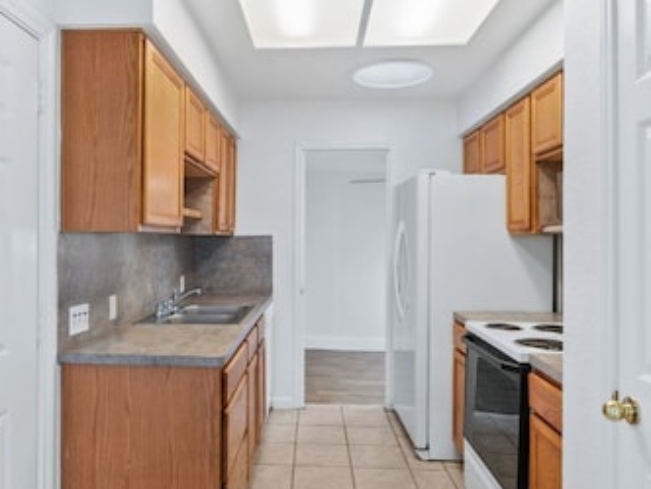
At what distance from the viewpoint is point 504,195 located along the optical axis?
10.7ft

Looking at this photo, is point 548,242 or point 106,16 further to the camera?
point 548,242

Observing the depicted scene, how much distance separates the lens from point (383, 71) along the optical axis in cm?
331

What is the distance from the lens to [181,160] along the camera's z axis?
252 centimetres

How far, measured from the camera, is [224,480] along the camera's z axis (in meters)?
1.98

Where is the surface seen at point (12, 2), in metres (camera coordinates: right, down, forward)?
(-0.98, -0.76, 1.59)

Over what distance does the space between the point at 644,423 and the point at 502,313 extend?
1.96 meters

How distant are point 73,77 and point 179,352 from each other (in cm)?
110

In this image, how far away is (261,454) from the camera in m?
3.22

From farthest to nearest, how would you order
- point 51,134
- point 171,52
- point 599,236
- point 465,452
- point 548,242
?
point 548,242, point 465,452, point 171,52, point 51,134, point 599,236

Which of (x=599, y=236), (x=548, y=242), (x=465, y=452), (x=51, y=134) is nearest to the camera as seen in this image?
(x=599, y=236)

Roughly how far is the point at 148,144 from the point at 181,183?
0.52 metres

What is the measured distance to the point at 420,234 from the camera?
3281 mm

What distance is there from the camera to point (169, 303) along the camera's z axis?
330 centimetres

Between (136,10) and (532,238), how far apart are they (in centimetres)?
252

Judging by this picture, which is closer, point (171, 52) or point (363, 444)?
point (171, 52)

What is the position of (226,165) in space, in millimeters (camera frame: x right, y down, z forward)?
(-711, -555, 3714)

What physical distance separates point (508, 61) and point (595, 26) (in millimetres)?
1634

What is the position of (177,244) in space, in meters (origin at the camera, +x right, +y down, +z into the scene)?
(-1.05, 0.00, 3.67)

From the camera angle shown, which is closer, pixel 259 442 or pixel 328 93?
pixel 259 442

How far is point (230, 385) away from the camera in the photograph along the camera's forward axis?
2118 millimetres

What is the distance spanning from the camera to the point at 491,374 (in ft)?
7.94

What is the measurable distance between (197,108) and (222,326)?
1176 millimetres
